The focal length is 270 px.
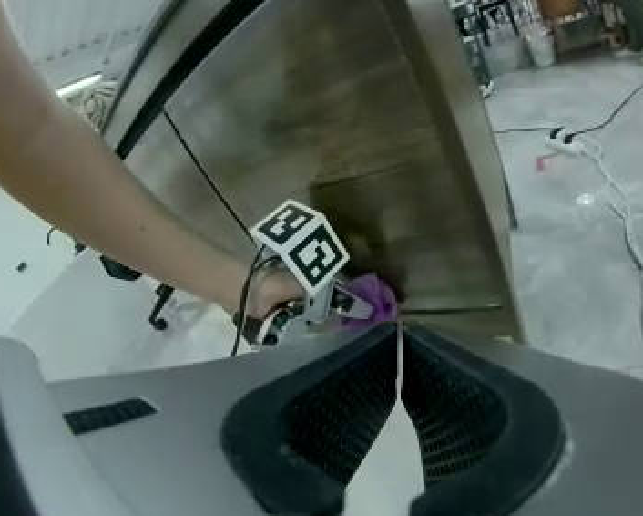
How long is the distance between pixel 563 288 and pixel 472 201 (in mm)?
453

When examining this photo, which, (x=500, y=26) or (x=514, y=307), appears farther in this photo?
(x=500, y=26)

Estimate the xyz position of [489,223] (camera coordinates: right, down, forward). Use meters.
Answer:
(0.173, -0.030, 0.252)

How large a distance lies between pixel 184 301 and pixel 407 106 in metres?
1.753

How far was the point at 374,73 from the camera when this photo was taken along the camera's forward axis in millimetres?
201

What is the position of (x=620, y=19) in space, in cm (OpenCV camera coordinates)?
(225.1, -177.4, 78.7)

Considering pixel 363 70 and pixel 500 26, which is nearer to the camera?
pixel 363 70

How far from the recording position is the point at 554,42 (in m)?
1.273

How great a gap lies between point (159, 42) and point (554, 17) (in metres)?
2.621

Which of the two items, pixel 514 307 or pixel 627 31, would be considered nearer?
pixel 514 307

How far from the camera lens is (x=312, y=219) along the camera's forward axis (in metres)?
0.300

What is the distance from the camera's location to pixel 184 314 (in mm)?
1536

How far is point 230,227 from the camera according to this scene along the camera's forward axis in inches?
19.77

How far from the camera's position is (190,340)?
1.291 metres

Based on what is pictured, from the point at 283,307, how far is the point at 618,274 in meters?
0.657

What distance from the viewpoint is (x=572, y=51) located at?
48.74 inches

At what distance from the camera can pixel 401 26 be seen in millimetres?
160
